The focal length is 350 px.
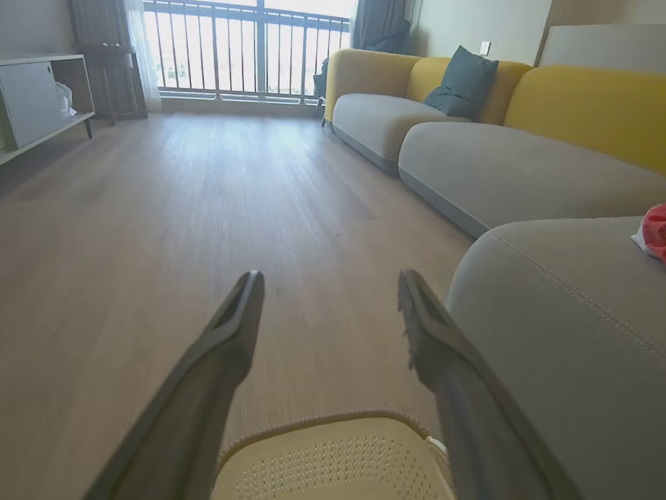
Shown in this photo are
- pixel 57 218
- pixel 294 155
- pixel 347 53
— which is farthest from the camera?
pixel 347 53

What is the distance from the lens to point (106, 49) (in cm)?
237.6

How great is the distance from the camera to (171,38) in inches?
115.89

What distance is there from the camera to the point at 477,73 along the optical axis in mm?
1808

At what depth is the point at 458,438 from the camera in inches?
2.61

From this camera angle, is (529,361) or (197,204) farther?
(197,204)

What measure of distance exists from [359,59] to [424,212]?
5.404 ft

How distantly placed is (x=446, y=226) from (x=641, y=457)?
3.703ft

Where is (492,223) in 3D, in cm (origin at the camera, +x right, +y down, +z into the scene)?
(54.5, -9.0, 116.9)

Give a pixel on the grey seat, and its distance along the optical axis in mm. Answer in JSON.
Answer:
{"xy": [597, 334], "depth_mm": 432}

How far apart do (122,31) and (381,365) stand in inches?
125.35

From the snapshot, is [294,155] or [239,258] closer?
[239,258]

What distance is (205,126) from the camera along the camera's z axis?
269.8cm

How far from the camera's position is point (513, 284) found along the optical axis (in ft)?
1.856

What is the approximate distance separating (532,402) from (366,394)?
30.4 centimetres

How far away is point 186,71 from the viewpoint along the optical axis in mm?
3106

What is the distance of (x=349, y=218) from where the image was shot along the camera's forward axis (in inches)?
56.38

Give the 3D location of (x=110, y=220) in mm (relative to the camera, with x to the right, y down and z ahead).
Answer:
(-812, -109, 1267)
